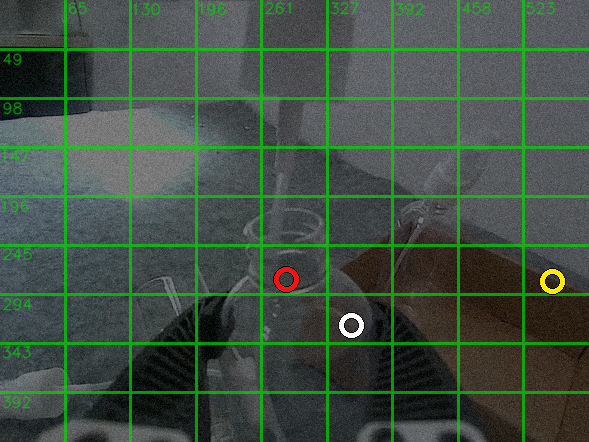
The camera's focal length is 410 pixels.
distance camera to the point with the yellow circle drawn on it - 312 mm
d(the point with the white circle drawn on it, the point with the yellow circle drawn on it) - 268 mm
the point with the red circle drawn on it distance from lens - 107 mm
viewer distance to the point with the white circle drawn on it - 110 mm
